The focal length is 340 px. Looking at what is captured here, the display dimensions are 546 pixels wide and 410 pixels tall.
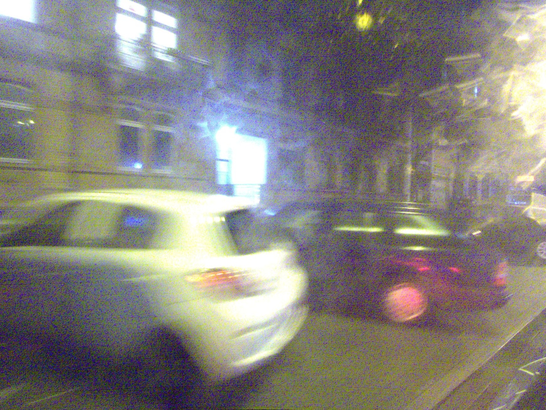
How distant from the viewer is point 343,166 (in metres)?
22.9

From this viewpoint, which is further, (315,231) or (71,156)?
(71,156)

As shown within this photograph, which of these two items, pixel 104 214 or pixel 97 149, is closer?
pixel 104 214

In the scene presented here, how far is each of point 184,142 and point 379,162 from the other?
13224mm

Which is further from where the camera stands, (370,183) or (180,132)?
(370,183)

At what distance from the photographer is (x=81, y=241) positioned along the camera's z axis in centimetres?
269

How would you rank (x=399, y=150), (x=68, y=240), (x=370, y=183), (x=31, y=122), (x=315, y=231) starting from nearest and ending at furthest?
(x=68, y=240) < (x=315, y=231) < (x=31, y=122) < (x=370, y=183) < (x=399, y=150)

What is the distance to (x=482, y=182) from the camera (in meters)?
33.9

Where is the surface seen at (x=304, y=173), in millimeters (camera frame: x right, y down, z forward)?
(1520, -1480, 16689)

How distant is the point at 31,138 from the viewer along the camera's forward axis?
9.25 meters

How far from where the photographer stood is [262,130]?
14.7 metres

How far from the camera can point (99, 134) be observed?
1021 cm

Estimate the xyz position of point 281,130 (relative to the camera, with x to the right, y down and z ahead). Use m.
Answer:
(0.39, -3.27, 15.47)

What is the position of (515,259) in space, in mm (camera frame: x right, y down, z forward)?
(6449, 1386, 9351)

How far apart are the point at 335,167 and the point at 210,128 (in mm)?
7833

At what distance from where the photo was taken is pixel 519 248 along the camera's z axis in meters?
9.66

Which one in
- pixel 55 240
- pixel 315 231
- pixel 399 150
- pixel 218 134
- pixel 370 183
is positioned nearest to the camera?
pixel 55 240

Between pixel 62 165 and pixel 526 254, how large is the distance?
13.6 metres

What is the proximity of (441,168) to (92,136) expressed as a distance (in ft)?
84.9

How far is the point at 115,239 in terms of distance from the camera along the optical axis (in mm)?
2926

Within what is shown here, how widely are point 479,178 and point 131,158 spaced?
32022 mm

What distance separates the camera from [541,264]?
8.58 m

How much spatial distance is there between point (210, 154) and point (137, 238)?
10295 mm
